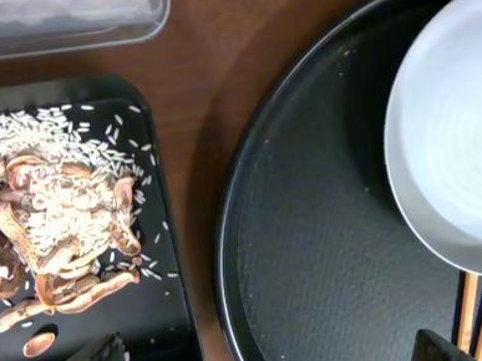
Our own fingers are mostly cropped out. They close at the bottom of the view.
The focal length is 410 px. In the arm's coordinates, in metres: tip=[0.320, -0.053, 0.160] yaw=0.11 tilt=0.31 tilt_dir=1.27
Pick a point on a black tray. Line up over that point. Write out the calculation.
Black tray: pixel (334, 283)
Where the gripper would land: (238, 218)
Offset right in the picture ≈ 0.067 m
Offset up in the picture ≈ -0.049 m
Picture right, in the arm's axes = (cos(yaw), sin(yaw)) = (cos(0.11), sin(0.11)) = (0.994, 0.110)
Picture up, in the arm's axes = (-sin(yaw), cos(yaw)) = (-0.110, 0.994)
Move = offset right × picture right + offset up × picture up = 0.067 × (0.994, 0.110) + (-0.049) × (-0.110, 0.994) = (0.072, -0.041) m
Target = tip + move = (0.320, -0.053) + (0.072, -0.041) = (0.392, -0.094) m
Length of the move = √(0.072² + (-0.041)²) = 0.083 m
Lined up already (within 0.02 m)? 0.083 ≥ 0.02, so no
